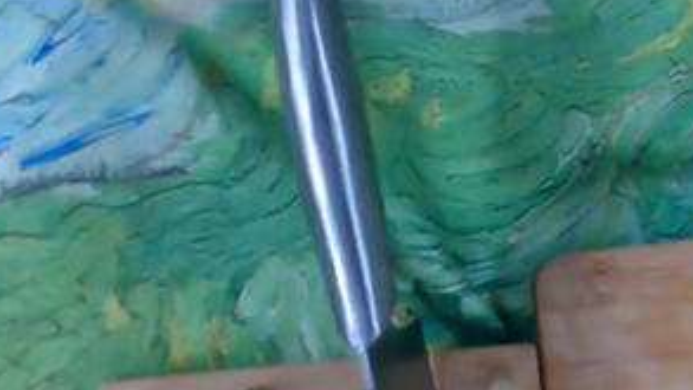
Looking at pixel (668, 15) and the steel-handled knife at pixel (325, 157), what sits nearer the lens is the steel-handled knife at pixel (325, 157).
